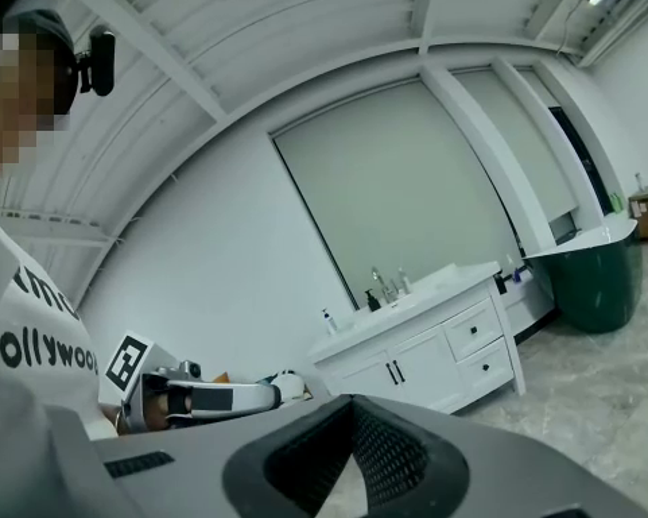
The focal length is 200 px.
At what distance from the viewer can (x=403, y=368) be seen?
82.0 cm

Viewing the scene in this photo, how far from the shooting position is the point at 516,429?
48.6cm

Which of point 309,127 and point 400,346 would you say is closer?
point 400,346

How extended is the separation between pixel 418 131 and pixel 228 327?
7.597 feet

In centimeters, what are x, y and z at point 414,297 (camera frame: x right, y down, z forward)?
(54.7, 22.5, 114.2)

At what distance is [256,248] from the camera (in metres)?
1.56

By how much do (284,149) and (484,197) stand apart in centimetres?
179.4

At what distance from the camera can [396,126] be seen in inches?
64.27

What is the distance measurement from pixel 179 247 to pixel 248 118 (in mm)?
1323

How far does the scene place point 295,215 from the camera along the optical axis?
1529 millimetres

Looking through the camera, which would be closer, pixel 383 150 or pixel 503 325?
pixel 503 325

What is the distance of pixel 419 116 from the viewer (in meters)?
1.60

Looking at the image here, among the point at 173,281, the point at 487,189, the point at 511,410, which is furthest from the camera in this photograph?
the point at 173,281

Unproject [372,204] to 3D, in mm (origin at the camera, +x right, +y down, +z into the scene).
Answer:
(377, -444, 1602)

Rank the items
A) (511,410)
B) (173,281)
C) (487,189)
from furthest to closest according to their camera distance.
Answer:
(173,281)
(487,189)
(511,410)

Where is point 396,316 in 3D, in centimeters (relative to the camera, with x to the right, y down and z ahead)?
(31.4, 24.6, 82.0)

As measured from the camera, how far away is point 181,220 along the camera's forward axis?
5.845 feet

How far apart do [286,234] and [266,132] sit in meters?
0.98

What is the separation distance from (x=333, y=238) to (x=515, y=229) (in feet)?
5.28

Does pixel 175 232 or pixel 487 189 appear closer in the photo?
pixel 487 189

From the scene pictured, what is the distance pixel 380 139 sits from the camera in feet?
5.40

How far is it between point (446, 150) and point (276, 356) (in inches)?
87.84

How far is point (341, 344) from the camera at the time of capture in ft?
2.83
